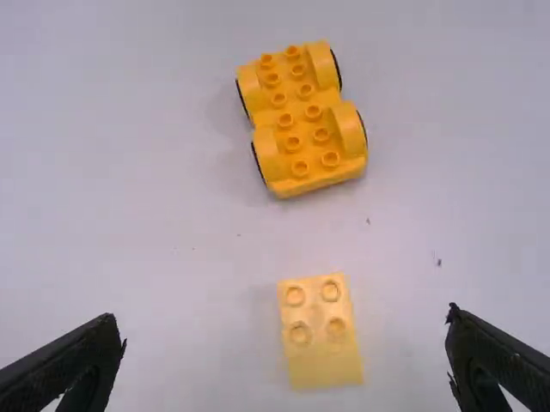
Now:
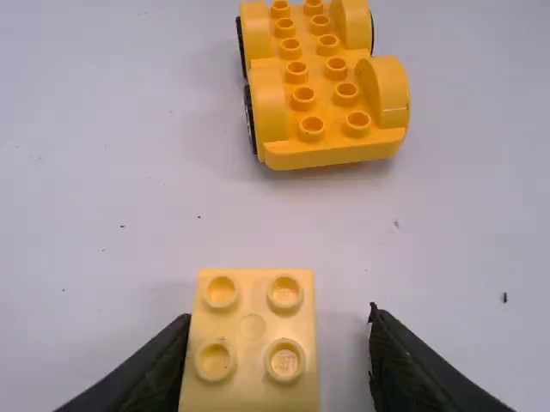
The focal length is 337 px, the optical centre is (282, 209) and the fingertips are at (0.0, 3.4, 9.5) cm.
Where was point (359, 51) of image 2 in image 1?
[329, 90]
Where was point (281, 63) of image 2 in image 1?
[273, 118]
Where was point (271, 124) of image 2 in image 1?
[273, 171]
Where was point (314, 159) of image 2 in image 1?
[305, 188]
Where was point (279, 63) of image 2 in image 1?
[272, 119]
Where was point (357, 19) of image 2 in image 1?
[324, 67]
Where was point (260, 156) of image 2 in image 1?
[269, 188]
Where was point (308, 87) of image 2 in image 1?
[295, 136]
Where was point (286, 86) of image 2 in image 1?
[279, 137]
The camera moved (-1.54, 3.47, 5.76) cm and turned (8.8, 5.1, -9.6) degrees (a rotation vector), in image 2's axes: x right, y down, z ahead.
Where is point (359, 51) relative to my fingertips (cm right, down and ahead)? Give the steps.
Same point in image 1: (329, 90)
Lens distortion: small
With the camera's turn undone = (329, 90) rotated by (-8.8, -5.1, 9.6) degrees = (312, 153)
Disparity in y = 153 - 51 = 102 px
Pixels from centre = 153 - 209 = -56 px
Depth = (focal length × move down - pixels from centre × move ahead) / disparity = (337 × 3.47 - (-56) × 5.76) / 102 = (1169.39 - (-322.56)) / 102 = 1491.95 / 102 = 14.6 cm
Right of the camera = (x - centre x) × depth / focal length = (359 - 282) × 14.6 / 337 = 3.3 cm
Down from the camera = (y - centre y) × depth / focal length = (51 - 209) × 14.6 / 337 = -6.8 cm
From the fingertips = (right, down, depth) - fingertips = (3.3, -6.8, 14.6) - (0.0, 3.4, 9.5) = (3.3, -10.2, 5.1) cm
Between the fingers? no
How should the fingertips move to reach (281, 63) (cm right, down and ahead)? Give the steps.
Same point in image 1: (273, 118)
Lens distortion: small
With the camera's turn undone = (273, 118) rotated by (-8.8, -5.1, 9.6) degrees = (254, 169)
Disparity in y = 169 - 63 = 106 px
Pixels from centre = 169 - 209 = -40 px
Depth = (focal length × move down - pixels from centre × move ahead) / disparity = (337 × 3.47 - (-40) × 5.76) / 106 = (1169.39 - (-230.4)) / 106 = 1399.79 / 106 = 13.2 cm
Right of the camera = (x - centre x) × depth / focal length = (281 - 282) × 13.2 / 337 = 0.0 cm
Down from the camera = (y - centre y) × depth / focal length = (63 - 209) × 13.2 / 337 = -5.7 cm
From the fingertips = (right, down, depth) - fingertips = (0.0, -5.7, 13.2) - (0.0, 3.4, 9.5) = (0.0, -9.1, 3.7) cm
Between the fingers? no
